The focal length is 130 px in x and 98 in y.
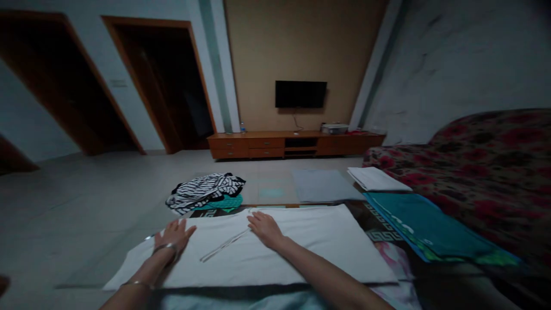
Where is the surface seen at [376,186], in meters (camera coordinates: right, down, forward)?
(0.499, 0.180, 0.680)

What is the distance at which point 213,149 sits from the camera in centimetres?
192.5

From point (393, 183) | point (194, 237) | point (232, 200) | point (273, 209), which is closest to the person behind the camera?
point (194, 237)

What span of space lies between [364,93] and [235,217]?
2.665 meters

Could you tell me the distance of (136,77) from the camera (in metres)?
1.617

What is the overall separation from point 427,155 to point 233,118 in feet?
7.481

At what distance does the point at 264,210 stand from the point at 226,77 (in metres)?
2.149

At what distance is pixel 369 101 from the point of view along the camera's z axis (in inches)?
79.17

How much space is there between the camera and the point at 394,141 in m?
1.830

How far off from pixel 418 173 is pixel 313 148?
119.9cm

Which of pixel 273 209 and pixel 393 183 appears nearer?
pixel 273 209

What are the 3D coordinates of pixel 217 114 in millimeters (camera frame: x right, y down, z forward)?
(-893, -884, 1984)

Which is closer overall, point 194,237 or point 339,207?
point 194,237

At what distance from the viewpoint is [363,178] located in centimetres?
76.2

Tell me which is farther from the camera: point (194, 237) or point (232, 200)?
point (232, 200)

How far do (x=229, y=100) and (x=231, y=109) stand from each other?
15.5 centimetres

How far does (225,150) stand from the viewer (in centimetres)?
192.0

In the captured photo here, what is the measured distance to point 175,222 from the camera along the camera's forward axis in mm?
481

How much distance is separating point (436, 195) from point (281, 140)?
157.4 cm

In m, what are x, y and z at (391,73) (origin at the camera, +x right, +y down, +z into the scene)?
(1.436, -1.436, 1.680)

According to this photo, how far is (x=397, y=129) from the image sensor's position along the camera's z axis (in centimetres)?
178.1

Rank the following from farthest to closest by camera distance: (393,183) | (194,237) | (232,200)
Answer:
(393,183) > (232,200) > (194,237)

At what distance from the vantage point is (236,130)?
7.014 feet
